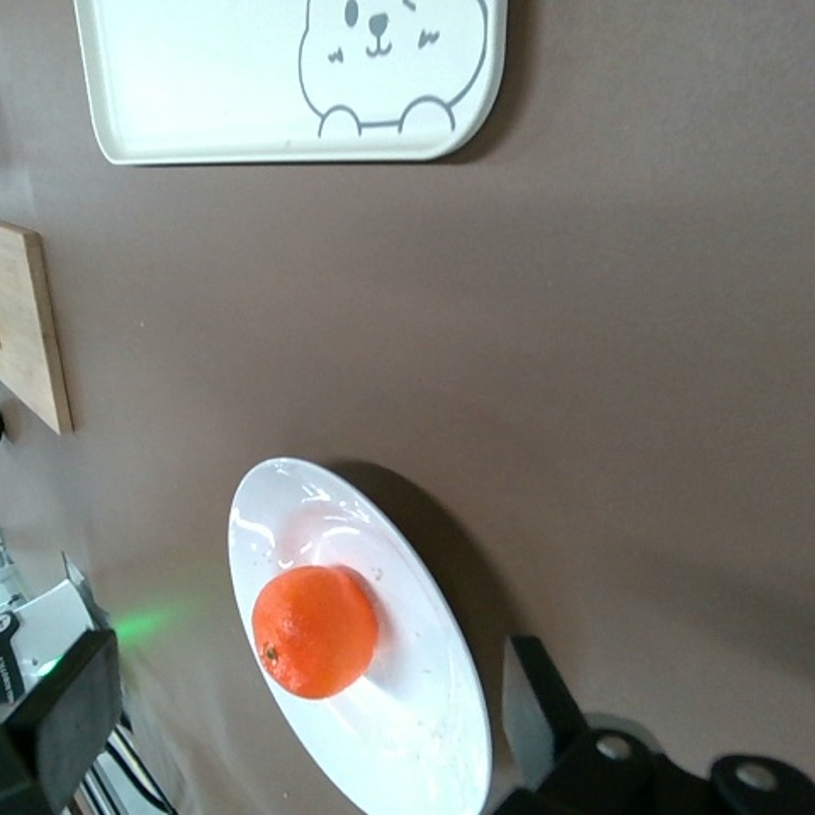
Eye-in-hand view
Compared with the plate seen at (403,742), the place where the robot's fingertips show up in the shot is higher.
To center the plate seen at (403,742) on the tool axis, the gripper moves 3.8 cm right and 16.1 cm down.
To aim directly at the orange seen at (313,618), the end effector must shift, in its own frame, down.
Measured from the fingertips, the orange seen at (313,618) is 20.1 cm away.
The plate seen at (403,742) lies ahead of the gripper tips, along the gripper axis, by 20.4 cm.
